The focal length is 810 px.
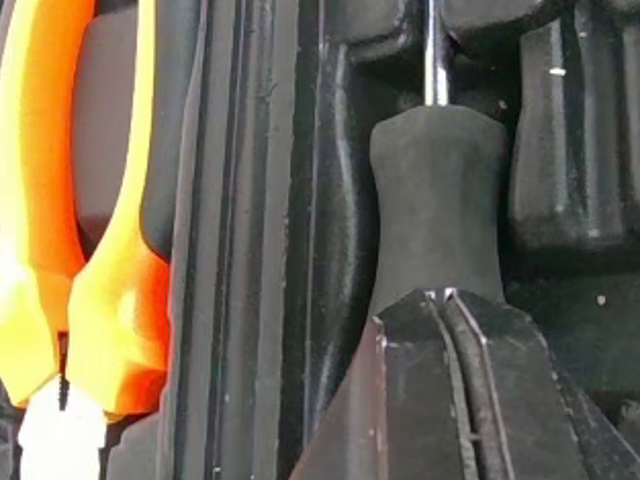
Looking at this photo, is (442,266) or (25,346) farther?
(25,346)

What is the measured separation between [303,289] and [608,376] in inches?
1.69

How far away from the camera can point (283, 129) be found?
0.12m

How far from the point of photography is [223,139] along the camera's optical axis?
121mm

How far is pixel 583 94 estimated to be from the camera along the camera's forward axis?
0.344 ft

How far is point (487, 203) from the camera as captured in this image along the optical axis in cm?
10.5

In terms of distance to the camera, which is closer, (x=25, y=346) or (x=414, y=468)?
(x=414, y=468)

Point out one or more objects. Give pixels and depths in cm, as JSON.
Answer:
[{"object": "screwdriver", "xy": [436, 184], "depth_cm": 10.5}]

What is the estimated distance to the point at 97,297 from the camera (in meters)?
0.13

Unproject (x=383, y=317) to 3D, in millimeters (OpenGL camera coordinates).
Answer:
(7, -9, -92)

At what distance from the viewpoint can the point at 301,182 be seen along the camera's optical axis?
115 mm

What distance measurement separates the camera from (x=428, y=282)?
10.3 cm

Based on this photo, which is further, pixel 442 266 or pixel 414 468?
pixel 442 266

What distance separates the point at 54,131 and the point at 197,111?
43 millimetres

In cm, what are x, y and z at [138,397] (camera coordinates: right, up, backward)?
(-2.8, -2.5, -12.7)

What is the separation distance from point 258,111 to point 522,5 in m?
0.04

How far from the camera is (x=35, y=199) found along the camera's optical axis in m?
0.15
